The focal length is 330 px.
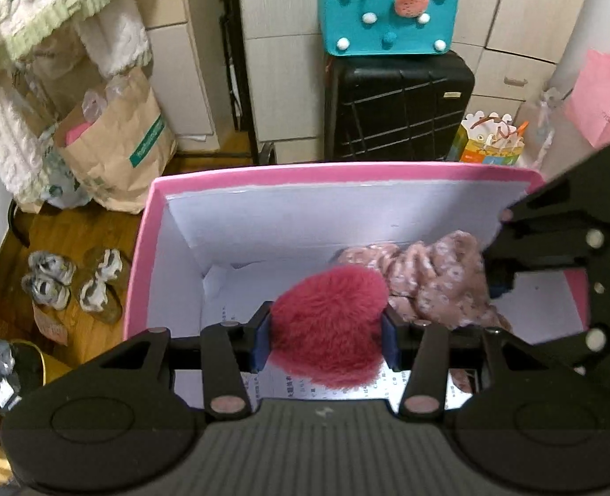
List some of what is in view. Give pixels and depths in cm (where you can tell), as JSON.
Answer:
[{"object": "box floor", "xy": [361, 392]}, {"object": "fluffy crimson fur pom-pom", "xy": [329, 322], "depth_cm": 13.3}]

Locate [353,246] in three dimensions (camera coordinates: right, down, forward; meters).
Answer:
(0.030, -0.001, 0.200)

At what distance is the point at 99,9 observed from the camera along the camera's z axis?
49.4cm

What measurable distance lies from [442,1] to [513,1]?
14.68 inches

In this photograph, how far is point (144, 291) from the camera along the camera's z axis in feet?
0.402

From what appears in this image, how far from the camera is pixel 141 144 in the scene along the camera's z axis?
2.648 feet

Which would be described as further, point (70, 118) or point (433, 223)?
point (70, 118)

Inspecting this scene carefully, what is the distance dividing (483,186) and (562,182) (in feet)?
0.165

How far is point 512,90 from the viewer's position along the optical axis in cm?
90.3

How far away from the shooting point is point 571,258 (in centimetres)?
10.0

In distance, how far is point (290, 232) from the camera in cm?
18.7

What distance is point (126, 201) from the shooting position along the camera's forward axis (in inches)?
33.93

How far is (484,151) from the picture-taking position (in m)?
0.998

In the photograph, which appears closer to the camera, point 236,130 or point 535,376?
point 535,376

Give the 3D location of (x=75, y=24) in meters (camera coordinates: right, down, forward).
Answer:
(-0.601, -0.552, 0.538)

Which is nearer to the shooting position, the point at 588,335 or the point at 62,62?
the point at 588,335

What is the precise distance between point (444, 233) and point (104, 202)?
0.942 metres

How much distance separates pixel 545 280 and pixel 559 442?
147 millimetres
